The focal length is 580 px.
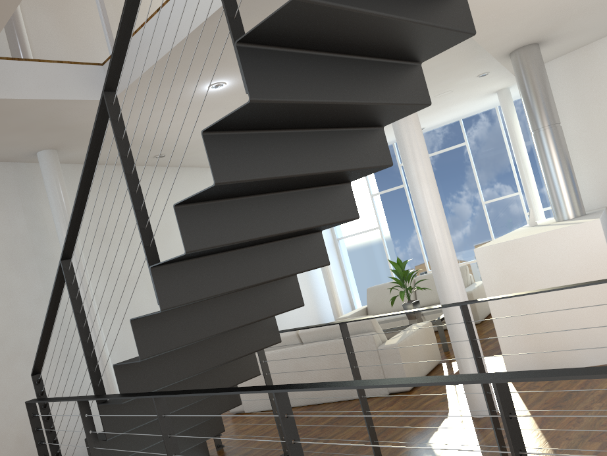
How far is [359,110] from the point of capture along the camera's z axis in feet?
6.68

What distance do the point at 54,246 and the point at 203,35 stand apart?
2.41 meters

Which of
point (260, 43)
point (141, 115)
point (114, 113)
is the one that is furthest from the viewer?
point (141, 115)

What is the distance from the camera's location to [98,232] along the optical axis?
5200 millimetres

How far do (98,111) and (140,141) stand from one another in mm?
2906

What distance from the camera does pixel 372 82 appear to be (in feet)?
6.63

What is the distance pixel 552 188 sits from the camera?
4.43 m

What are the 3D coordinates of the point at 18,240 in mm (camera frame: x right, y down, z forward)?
(-2192, 100, 4519)

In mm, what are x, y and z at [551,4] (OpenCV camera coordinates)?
(1548, -1394, 3673)

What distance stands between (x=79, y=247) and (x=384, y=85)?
329cm

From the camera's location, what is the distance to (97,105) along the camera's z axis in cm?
394

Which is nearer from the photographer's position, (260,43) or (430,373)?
(260,43)

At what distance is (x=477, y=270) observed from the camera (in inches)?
319

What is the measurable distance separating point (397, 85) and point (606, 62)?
3583mm

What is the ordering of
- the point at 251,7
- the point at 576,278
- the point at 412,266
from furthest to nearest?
the point at 412,266 > the point at 576,278 > the point at 251,7

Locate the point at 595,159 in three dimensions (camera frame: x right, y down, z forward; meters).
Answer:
(2.51, -0.59, 5.00)

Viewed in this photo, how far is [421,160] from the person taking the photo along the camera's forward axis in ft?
10.3

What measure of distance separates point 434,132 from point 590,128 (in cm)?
337

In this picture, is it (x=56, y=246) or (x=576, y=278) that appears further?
(x=56, y=246)

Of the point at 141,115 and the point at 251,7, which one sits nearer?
the point at 251,7

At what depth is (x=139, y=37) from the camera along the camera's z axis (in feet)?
11.7

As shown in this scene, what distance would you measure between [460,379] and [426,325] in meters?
3.38

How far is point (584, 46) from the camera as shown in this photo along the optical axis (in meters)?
4.94
